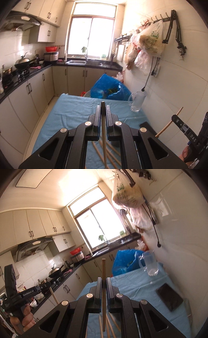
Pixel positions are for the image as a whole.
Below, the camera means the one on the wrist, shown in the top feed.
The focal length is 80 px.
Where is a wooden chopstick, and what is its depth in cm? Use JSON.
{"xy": [104, 136], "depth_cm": 11.1}
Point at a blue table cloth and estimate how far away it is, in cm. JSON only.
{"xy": [72, 114], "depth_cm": 46.9}
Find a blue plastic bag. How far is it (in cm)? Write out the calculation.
Location: (109, 90)
Edges: (93, 84), (128, 88)
Span in the image = √((128 - 93)² + (88 - 84)²) = 35 px
Actual span ≈ 39.8 cm
Depth = focal length · actual span / span in the image = 80 · 39.8 / 35 = 91.0 cm
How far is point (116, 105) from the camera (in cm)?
64.0
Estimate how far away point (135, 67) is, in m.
1.016
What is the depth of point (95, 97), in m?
0.846
